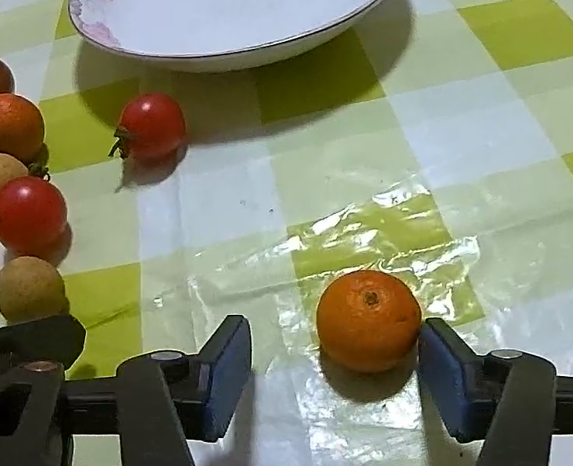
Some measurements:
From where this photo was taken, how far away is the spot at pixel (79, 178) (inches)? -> About 9.2 in.
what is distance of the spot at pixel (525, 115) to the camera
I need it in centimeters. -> Somewhere near 22.0 cm.
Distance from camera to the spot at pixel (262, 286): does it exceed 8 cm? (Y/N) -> Y
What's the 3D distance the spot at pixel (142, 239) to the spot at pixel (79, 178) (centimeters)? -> Close to 4.9 cm.
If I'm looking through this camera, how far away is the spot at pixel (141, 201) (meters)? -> The depth is 0.222 m.
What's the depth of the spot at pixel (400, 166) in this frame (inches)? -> Approximately 8.4 in.
